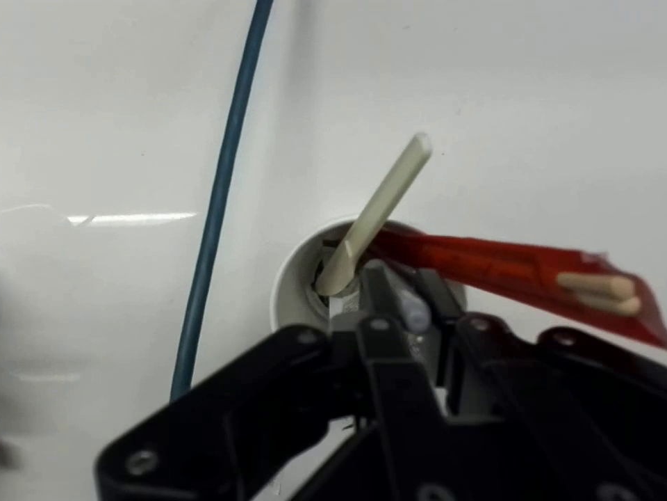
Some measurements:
What margin of depth does point (440, 220) have over the grey pen at (413, 307), in inches? -> 8
What margin of depth does point (105, 267) have over the paper cup at (288, 292), in inches? -> 4
What margin of depth does point (352, 126) have over point (377, 412), in inches? -> 9
What margin of depth does point (178, 163) have over point (652, 362), in inches? -> 9
